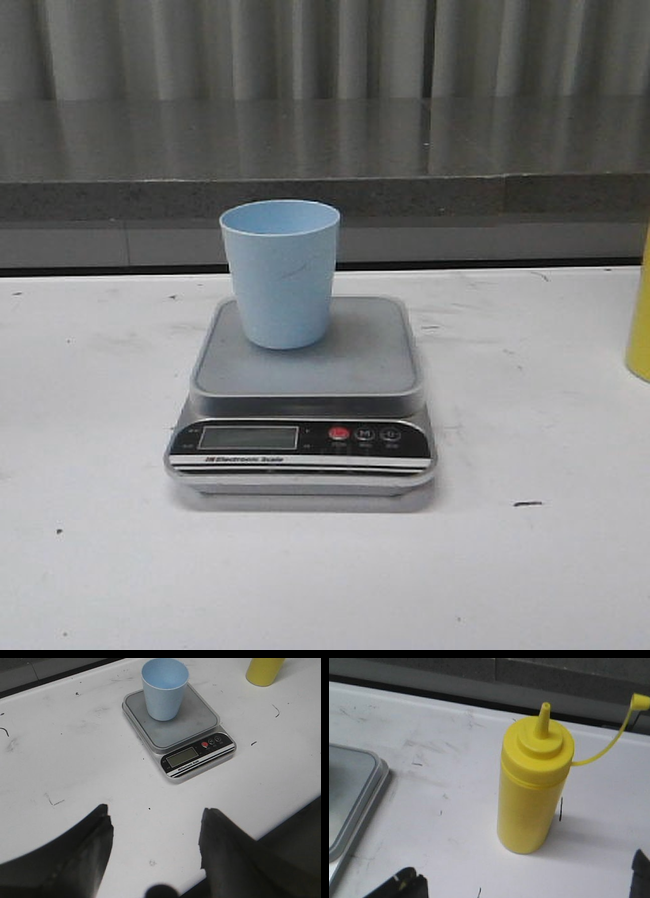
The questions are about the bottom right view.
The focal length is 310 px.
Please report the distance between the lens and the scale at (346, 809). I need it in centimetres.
35.0 cm.
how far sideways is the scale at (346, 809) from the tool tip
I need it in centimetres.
19.9 cm left.
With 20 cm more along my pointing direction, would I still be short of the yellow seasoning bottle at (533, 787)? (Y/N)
N.
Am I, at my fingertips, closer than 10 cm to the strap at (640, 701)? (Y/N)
N.
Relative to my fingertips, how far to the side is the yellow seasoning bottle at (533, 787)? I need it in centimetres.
0.6 cm right.
